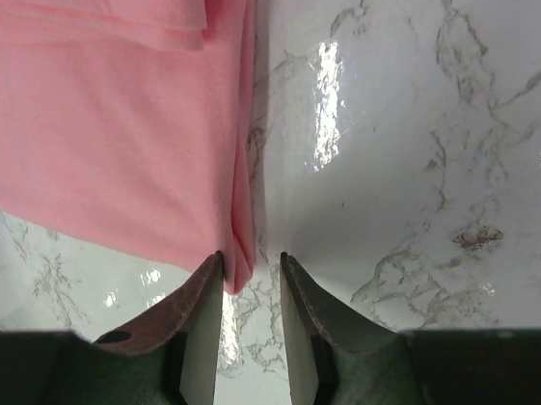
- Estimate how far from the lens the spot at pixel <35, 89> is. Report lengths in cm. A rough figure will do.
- 18 cm
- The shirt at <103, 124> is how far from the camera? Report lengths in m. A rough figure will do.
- 0.16 m
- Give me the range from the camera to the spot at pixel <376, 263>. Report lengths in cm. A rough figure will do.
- 14 cm
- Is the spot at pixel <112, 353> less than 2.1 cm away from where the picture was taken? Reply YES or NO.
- NO
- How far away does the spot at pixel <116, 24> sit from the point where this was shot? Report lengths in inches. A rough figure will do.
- 5 in
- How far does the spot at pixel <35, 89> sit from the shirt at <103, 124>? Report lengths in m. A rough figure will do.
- 0.05 m
